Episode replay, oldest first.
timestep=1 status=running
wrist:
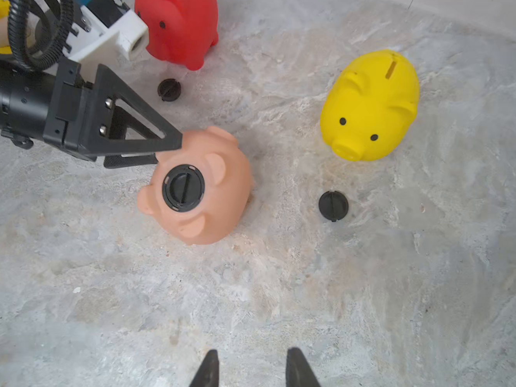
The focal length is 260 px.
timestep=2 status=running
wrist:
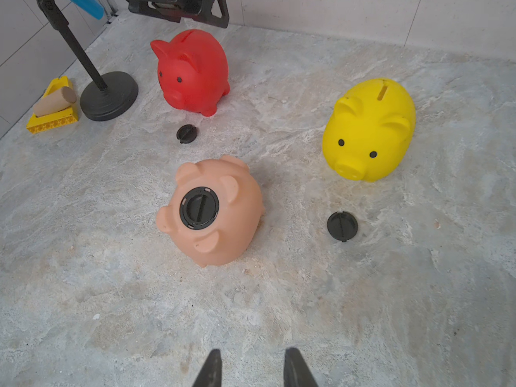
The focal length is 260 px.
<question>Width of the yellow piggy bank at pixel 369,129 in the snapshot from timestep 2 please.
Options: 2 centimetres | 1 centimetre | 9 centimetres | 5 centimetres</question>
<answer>9 centimetres</answer>
